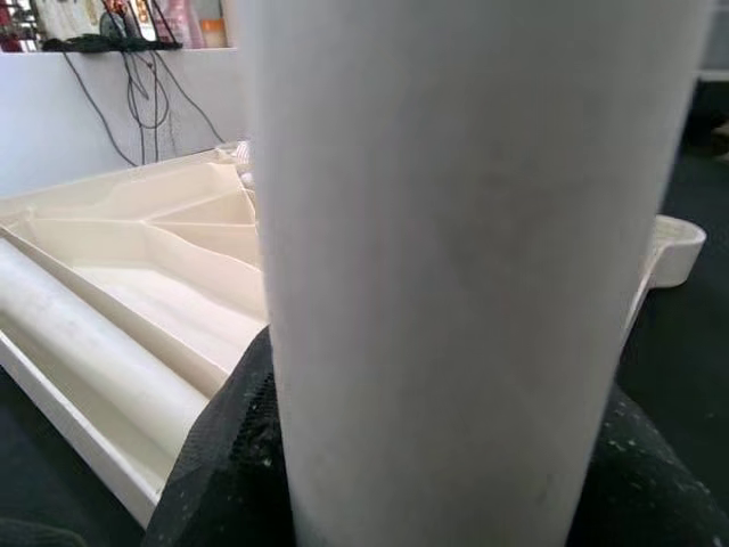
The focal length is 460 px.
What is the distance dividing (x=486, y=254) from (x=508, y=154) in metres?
0.010

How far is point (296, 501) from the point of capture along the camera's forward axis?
60 mm

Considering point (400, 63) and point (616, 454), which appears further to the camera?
point (616, 454)

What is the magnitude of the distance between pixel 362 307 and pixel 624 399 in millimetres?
46

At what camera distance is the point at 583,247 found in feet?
0.157

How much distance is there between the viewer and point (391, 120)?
1.69 inches

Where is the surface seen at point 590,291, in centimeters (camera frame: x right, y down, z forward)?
(2.5, 0.2, 5.1)

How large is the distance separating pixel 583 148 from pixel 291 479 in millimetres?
52

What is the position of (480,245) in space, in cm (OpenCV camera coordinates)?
(1.2, -0.2, 4.6)

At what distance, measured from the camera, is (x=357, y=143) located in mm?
45

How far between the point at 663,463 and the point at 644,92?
47 millimetres

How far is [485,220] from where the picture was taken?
0.148 feet

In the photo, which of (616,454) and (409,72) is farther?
(616,454)

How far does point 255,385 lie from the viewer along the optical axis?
66 millimetres

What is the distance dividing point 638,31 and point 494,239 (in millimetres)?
21

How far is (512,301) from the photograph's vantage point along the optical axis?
49 millimetres

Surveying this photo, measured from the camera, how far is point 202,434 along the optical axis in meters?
0.063

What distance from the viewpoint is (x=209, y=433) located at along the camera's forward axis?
62 millimetres

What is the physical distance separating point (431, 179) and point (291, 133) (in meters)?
0.015

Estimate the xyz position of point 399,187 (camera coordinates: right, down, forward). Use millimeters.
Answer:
(3, -8, 45)
